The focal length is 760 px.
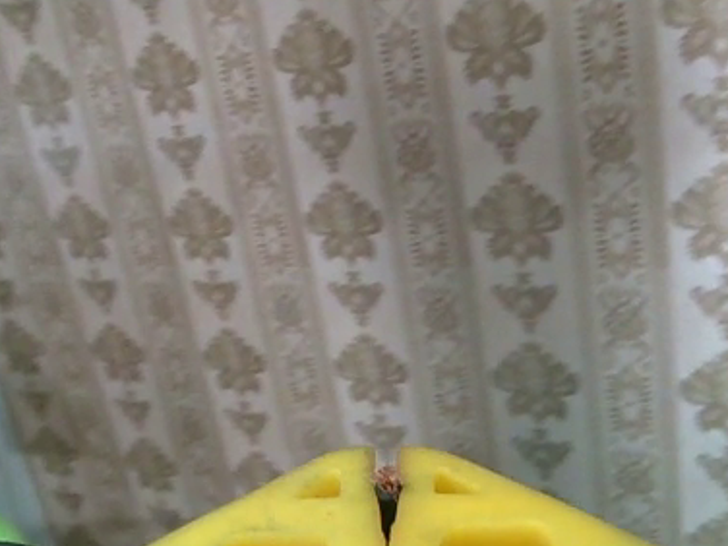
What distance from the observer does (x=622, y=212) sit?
1.693ft

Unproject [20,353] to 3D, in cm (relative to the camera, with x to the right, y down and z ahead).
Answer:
(-37.8, 8.7, 84.6)

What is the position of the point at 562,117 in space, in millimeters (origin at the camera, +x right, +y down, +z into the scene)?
(135, -106, 506)

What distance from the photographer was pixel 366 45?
0.540 meters

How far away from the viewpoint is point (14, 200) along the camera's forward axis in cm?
75.2

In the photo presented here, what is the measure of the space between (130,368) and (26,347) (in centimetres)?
14.3

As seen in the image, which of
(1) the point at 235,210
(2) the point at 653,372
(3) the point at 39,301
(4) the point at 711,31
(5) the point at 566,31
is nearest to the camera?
(4) the point at 711,31

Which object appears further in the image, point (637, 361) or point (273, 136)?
point (273, 136)

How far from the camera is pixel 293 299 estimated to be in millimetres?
662

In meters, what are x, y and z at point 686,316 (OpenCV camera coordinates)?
(0.225, 0.030, 0.528)

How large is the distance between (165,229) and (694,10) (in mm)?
468

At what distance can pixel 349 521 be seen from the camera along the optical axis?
0.076 metres

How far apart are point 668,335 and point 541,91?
19.6 centimetres

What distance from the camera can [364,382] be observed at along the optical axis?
667 mm

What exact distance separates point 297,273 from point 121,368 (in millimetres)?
256

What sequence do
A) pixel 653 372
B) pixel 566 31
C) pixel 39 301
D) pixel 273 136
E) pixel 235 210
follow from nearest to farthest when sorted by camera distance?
1. pixel 566 31
2. pixel 653 372
3. pixel 273 136
4. pixel 235 210
5. pixel 39 301

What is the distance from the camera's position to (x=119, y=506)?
88.1 cm

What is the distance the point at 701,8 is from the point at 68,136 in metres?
0.540

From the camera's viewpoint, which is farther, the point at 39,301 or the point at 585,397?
the point at 39,301

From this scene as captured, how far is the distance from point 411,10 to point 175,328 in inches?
15.16

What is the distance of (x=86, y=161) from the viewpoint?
69.4 cm

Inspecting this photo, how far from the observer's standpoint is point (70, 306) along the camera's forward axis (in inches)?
30.79
